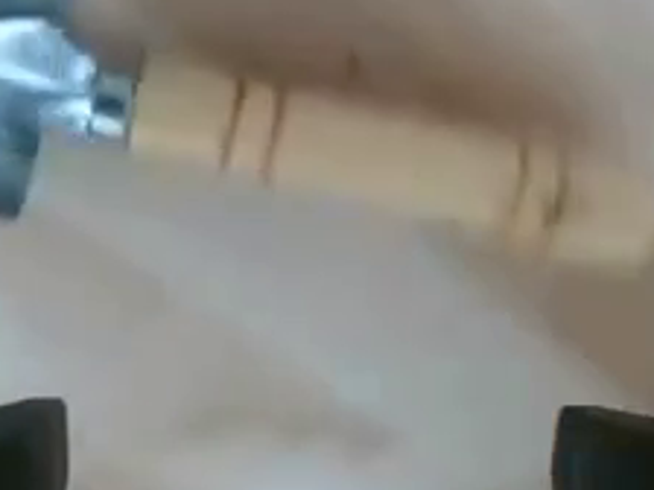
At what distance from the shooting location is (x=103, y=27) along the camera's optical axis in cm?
16.2

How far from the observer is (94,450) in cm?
22.7

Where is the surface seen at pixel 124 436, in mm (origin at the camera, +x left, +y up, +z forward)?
(50, -46, 225)

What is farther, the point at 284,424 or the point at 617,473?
the point at 284,424

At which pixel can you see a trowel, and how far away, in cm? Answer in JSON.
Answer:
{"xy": [109, 100], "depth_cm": 16.8}

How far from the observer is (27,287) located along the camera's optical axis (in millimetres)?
194

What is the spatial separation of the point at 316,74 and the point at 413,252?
0.05 m

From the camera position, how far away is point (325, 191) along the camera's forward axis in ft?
0.60

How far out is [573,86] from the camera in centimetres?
18.3

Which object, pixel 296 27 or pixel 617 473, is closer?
pixel 617 473

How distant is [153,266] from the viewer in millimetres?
195

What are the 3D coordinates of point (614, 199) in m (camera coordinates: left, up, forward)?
(-0.056, 0.009, 0.196)

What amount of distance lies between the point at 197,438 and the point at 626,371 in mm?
104

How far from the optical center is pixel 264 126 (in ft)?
0.56

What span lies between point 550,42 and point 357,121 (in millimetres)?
37

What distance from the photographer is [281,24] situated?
0.17 metres
